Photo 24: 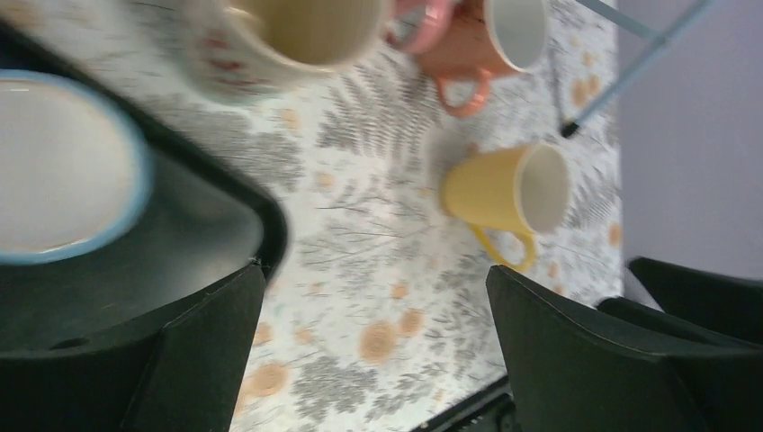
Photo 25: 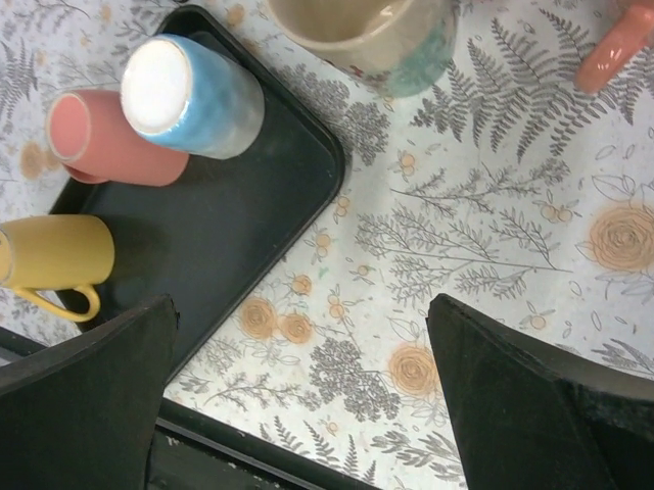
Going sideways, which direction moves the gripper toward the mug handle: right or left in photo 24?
right
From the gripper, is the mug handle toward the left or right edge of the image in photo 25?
right
